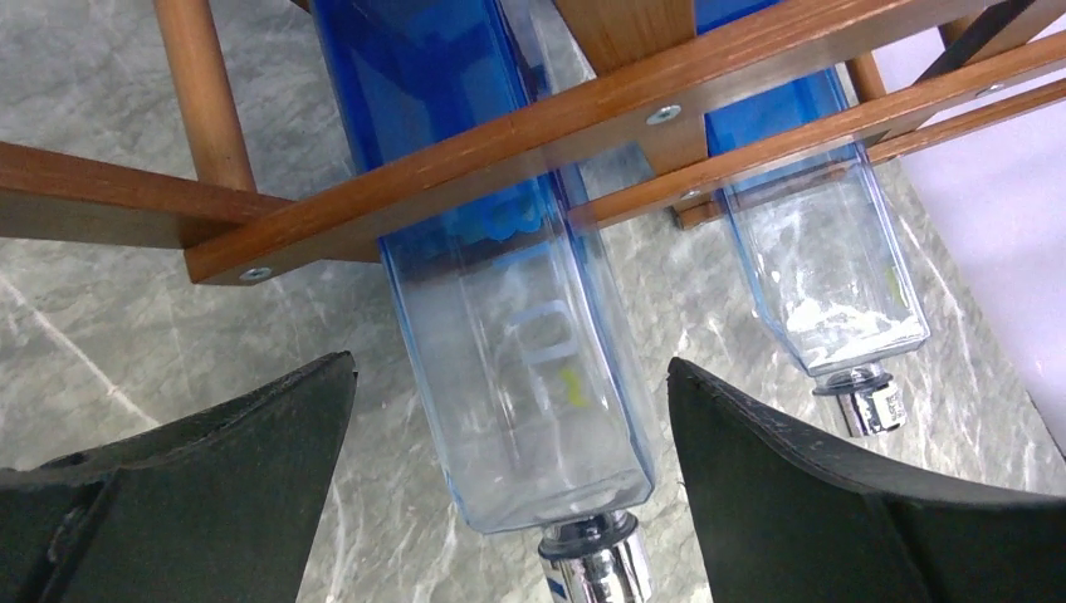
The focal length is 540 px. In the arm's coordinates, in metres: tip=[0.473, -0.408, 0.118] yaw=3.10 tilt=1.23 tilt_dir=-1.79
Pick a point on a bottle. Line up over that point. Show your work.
Bottle: at (508, 307)
Spot straight below the gripper: (494, 374)
Offset right in the picture ≈ 0.000 m
Offset up in the picture ≈ 0.019 m
Picture right, in the arm's axes = (cos(yaw), sin(yaw)) = (cos(3.10), sin(3.10)) = (-0.999, 0.042)
Picture up, in the arm's axes = (-sin(yaw), cos(yaw)) = (-0.042, -0.999)
Move = offset right · picture right + offset up · picture up = 0.000 · (-0.999, 0.042) + 0.019 · (-0.042, -0.999) = (-0.001, -0.019) m
Goal = tip + move = (0.473, -0.408) + (-0.001, -0.019) = (0.472, -0.427) m
Length of the move = √((-0.001)² + (-0.019)²) = 0.019 m
Lined up before the move (within 0.02 m)? 0.019 < 0.02, so yes
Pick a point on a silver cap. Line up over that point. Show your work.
Silver cap: at (593, 559)
Spot straight below the gripper: (494, 374)
Offset right in the picture ≈ 0.036 m
Offset up in the picture ≈ -0.053 m
Picture right, in the arm's axes = (cos(yaw), sin(yaw)) = (cos(3.10), sin(3.10)) = (-0.999, 0.042)
Picture up, in the arm's axes = (-sin(yaw), cos(yaw)) = (-0.042, -0.999)
Move = offset right · picture right + offset up · picture up = 0.036 · (-0.999, 0.042) + (-0.053) · (-0.042, -0.999) = (-0.034, 0.054) m
Goal = tip + move = (0.473, -0.408) + (-0.034, 0.054) = (0.439, -0.354) m
Length of the move = √((-0.034)² + 0.054²) = 0.064 m
Lined up before the move (within 0.02 m)? 0.064 ≥ 0.02, so no
